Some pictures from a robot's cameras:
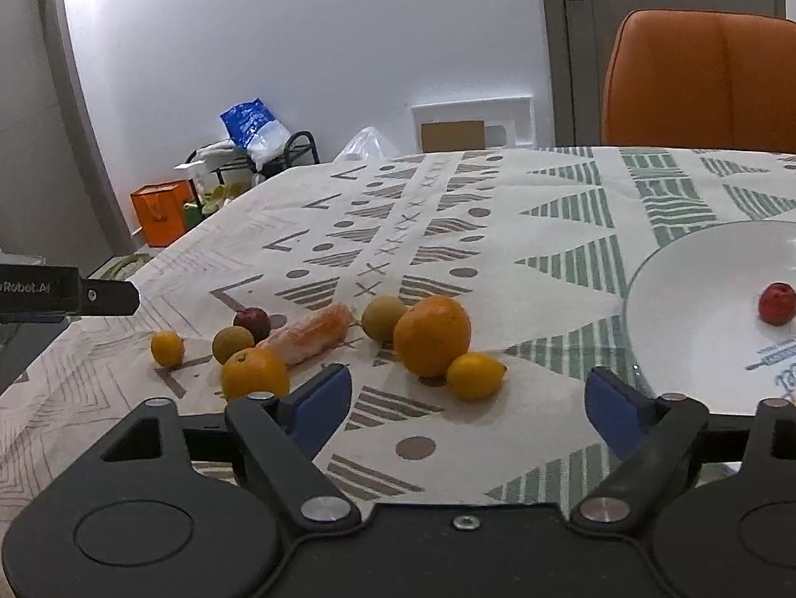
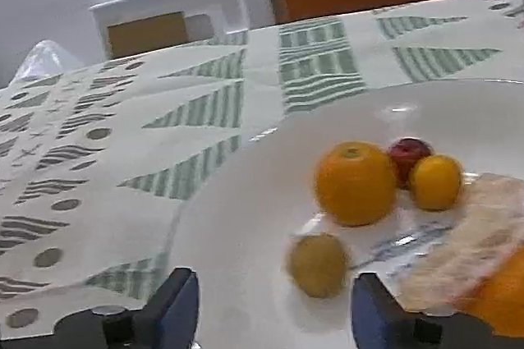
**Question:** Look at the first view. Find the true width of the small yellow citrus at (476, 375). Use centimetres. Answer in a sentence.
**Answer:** The breadth of the small yellow citrus at (476, 375) is about 2.8 centimetres.

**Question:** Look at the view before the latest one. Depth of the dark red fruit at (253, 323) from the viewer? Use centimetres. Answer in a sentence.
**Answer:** The depth at the dark red fruit at (253, 323) is 28.3 centimetres.

